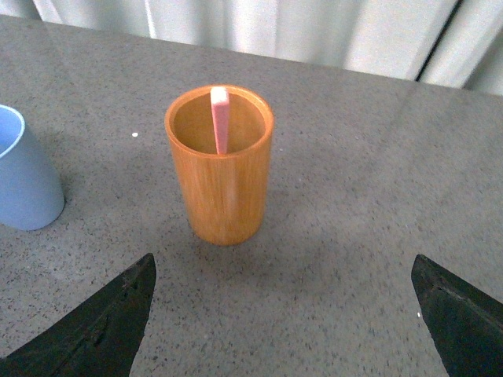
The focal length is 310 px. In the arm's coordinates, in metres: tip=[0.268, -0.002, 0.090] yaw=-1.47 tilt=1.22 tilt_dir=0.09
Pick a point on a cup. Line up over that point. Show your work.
Cup: pixel (224, 186)
Going straight down, the gripper lands at: (255, 370)
Error right in the picture ≈ -0.027 m
Error up in the picture ≈ 0.101 m
Picture right, in the arm's axes = (cos(yaw), sin(yaw)) = (cos(-1.47), sin(-1.47)) = (0.101, -0.995)
Picture up, in the arm's axes = (-sin(yaw), cos(yaw)) = (0.995, 0.101)
Move = error right × picture right + error up × picture up = -0.027 × (0.101, -0.995) + 0.101 × (0.995, 0.101) = (0.098, 0.037) m
New position = tip + move = (0.268, -0.002) + (0.098, 0.037) = (0.366, 0.035) m
Length of the move = √(0.098² + 0.037²) = 0.105 m
Lined up to begin with (within 0.02 m)? 0.105 ≥ 0.02, so no
